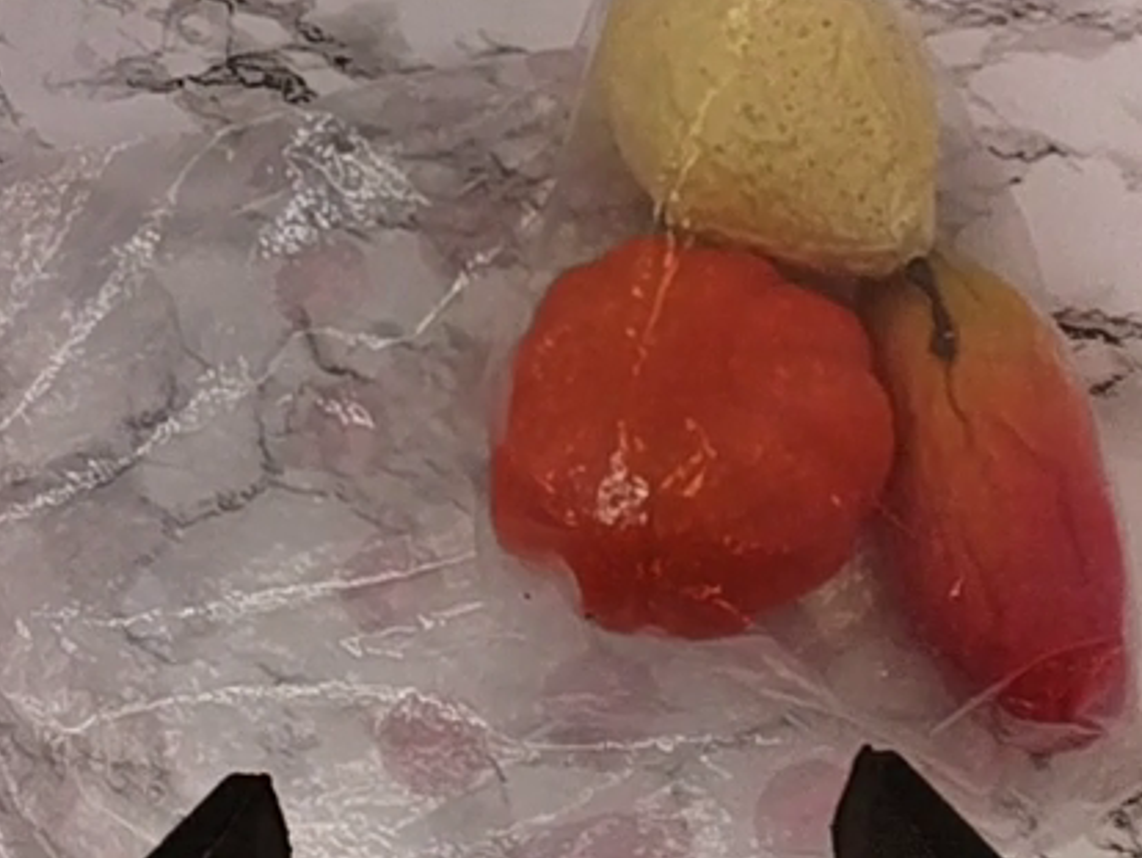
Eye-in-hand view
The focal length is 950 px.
Does the cream-yellow fruit at column 762, row 89 appear somewhere other than left of the photo's centre?
A) yes
B) no
Answer: A)
Which way, right or left, should you tell someone standing behind the camera and facing the same way to turn so the cream-yellow fruit at column 762, row 89 is straight ahead?
A) left
B) right
Answer: B)
